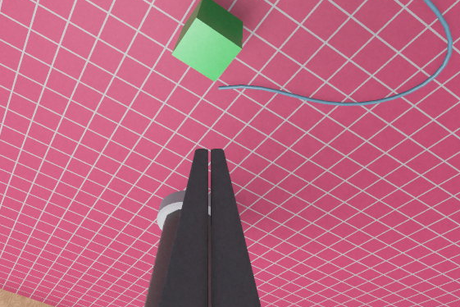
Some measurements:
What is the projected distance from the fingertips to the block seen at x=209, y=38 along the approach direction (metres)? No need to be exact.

0.10 metres

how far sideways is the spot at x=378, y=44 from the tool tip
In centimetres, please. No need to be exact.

right by 14 centimetres

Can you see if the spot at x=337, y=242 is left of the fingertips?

no

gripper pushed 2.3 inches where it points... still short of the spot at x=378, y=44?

yes

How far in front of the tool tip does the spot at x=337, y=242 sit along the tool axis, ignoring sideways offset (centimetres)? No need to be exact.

14 centimetres

